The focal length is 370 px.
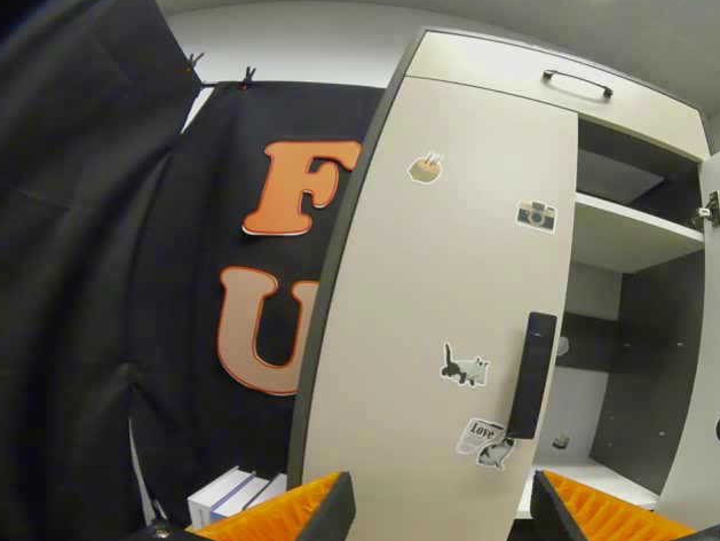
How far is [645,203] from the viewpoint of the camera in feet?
1.88

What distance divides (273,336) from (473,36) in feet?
2.90

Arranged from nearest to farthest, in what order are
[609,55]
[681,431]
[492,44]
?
[681,431]
[492,44]
[609,55]

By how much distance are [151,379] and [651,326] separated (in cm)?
117.1

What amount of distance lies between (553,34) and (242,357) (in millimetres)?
2517

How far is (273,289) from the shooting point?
0.93 metres

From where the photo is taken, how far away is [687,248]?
41.0cm

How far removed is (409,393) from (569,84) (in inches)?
23.46

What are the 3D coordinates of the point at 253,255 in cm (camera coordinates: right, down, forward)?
(-28.6, -4.9, 95.0)

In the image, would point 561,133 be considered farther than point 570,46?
No

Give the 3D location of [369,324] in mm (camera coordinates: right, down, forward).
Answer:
(9, 68, 400)

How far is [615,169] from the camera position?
544 mm

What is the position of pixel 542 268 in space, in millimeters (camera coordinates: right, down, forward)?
(210, -5, 388)

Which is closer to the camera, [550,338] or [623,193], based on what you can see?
[550,338]

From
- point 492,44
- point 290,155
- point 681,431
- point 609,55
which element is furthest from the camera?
point 609,55

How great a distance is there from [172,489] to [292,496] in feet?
3.45

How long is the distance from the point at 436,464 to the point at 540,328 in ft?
0.70

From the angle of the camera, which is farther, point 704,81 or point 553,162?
point 704,81

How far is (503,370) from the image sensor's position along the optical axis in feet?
1.21

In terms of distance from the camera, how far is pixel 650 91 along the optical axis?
44.8 cm

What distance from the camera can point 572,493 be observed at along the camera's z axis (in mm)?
97

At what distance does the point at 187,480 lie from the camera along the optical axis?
82.1 cm

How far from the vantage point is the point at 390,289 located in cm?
40.6
